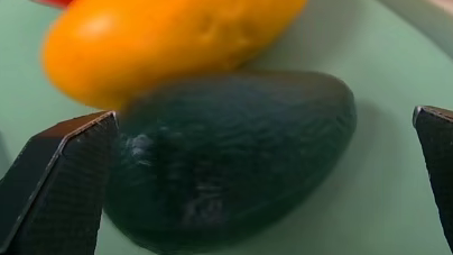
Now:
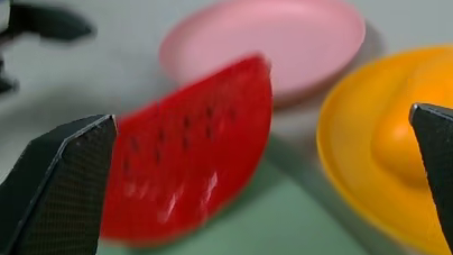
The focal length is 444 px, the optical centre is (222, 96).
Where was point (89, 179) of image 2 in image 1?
on the gripper
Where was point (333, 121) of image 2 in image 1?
out of view
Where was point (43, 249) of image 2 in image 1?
on the gripper
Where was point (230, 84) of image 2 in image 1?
out of view
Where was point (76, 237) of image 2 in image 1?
on the gripper
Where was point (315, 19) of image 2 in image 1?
out of view
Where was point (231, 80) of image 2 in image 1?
out of view
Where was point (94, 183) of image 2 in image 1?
on the gripper
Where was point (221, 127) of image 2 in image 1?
out of view
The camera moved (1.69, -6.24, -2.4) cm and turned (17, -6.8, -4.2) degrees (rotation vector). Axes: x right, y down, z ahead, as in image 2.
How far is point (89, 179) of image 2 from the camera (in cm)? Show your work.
Match in image 1: it moves with the camera, so can't triangulate
Depth ~ 8.3 cm
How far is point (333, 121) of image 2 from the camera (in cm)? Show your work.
Match in image 1: out of view, so can't triangulate
Depth ~ 29.9 cm
